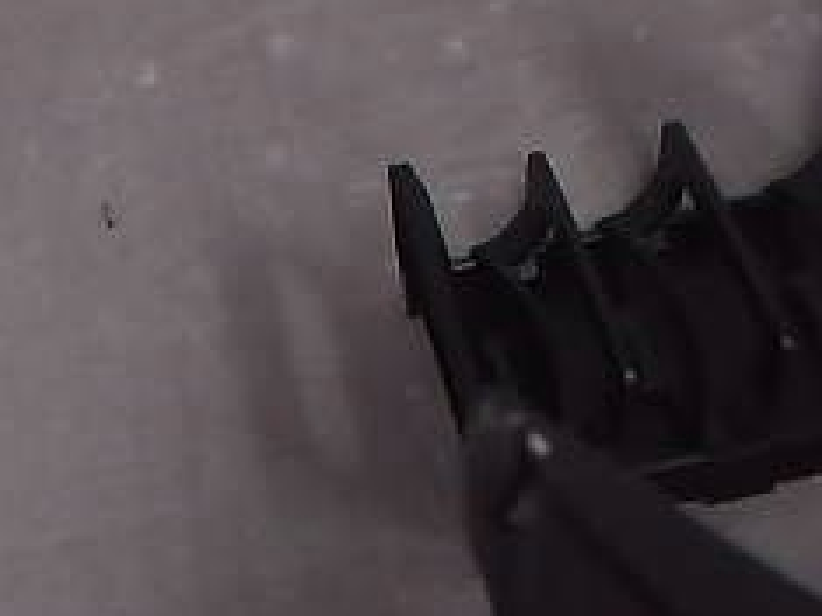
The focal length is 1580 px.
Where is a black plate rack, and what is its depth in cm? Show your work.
Location: (718, 337)
Edges: (671, 123), (738, 491)
Apparent size = sqrt((738 - 671)^2 + (491 - 123)^2) = 374 px
True size: about 13.1 cm
Depth = focal length * true size / apparent size = 1580 * 13.1 / 374 = 55.3 cm
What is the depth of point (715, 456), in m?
0.55
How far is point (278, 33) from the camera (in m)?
0.76
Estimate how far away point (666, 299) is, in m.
0.59
